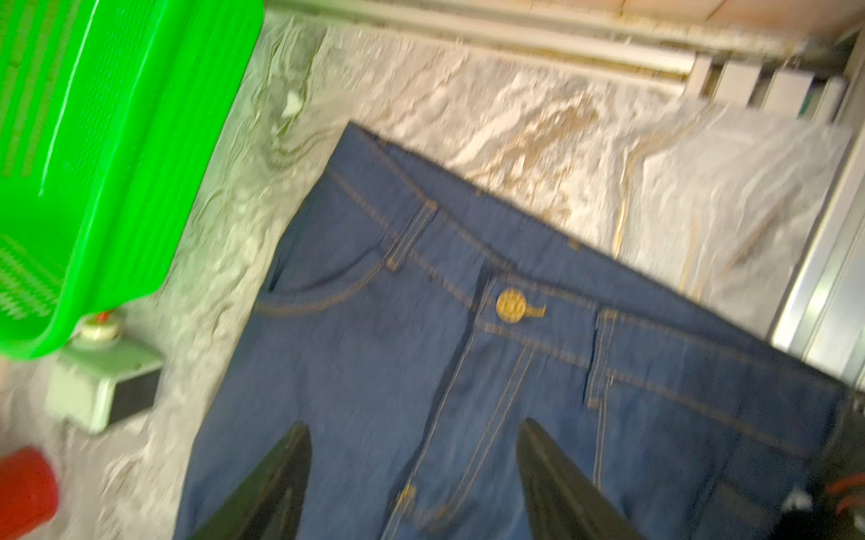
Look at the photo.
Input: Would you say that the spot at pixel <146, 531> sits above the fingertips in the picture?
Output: no
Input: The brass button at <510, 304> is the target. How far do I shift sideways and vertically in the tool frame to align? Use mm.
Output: 70 right, 40 down
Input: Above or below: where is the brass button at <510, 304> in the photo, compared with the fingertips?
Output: above
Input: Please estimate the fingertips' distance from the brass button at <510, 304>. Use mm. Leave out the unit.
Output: 156
